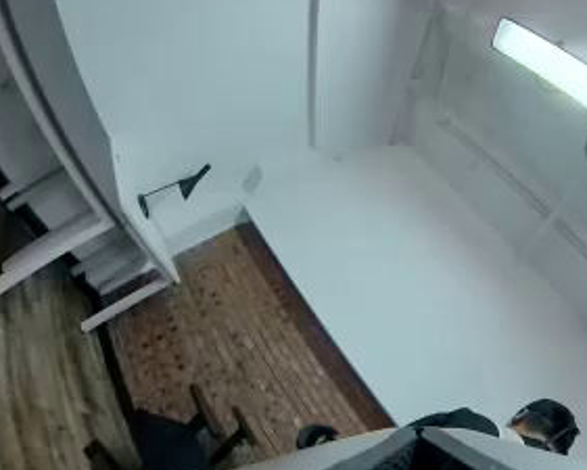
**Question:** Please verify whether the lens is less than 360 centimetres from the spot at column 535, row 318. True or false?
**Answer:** True

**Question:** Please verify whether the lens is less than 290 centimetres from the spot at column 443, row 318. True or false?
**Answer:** True

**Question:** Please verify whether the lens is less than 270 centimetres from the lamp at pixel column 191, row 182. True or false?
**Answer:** True

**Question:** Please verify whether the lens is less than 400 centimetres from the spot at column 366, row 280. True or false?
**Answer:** True

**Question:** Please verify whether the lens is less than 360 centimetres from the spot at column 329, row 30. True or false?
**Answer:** True

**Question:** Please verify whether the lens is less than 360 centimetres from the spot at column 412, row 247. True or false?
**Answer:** True

